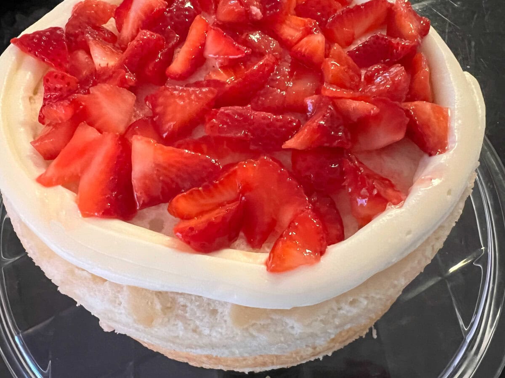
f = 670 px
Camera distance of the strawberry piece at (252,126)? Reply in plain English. The range from the camera to the strawberry piece at (252,126) is 26.0 centimeters.
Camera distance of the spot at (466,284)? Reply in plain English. The range from the camera to the spot at (466,284) is 32.7 centimeters.
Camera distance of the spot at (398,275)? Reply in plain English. The range from the camera to the spot at (398,275) is 25.3 centimeters.
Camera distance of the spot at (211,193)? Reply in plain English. The range from the camera to the spot at (211,193) is 24.5 centimeters.
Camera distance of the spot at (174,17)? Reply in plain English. The range from the camera to the spot at (174,17) is 30.1 centimeters.
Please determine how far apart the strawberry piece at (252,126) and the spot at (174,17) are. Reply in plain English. The distance of the strawberry piece at (252,126) from the spot at (174,17) is about 7.7 centimeters.
